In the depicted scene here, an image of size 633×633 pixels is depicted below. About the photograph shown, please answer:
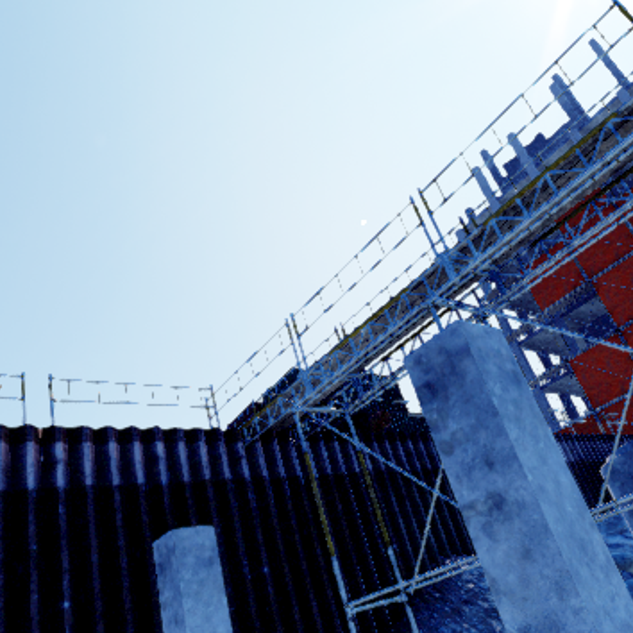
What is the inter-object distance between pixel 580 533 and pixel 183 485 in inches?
377

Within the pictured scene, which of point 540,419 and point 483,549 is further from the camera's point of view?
point 540,419

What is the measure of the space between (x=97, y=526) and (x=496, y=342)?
883 cm

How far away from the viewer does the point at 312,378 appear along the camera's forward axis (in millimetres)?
12128

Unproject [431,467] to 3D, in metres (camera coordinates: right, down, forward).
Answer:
(3.54, 4.67, 17.23)

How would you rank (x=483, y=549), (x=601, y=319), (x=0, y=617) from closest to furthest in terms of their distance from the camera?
(x=483, y=549)
(x=0, y=617)
(x=601, y=319)

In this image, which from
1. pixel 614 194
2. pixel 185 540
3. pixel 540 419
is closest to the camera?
pixel 540 419

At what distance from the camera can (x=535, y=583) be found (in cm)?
355

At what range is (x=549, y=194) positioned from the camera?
29.2ft

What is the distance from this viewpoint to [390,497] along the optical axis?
15276 mm

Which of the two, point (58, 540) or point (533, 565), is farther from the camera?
point (58, 540)

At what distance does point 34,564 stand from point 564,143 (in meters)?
46.3

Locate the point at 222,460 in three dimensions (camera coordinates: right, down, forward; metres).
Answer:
(-2.09, 3.27, 12.76)

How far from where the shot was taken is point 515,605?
3.63 meters

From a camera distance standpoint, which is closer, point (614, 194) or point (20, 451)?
point (20, 451)

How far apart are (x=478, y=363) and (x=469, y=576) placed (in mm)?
12665

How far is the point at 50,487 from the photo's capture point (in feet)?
34.0

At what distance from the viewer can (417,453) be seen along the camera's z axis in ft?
56.3

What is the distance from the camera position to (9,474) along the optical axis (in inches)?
399

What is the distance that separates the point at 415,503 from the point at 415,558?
1.55 m

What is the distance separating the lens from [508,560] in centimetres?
372

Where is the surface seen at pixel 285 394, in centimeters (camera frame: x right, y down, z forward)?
(-68, 176, 1258)

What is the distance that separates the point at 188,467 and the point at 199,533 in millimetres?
4906
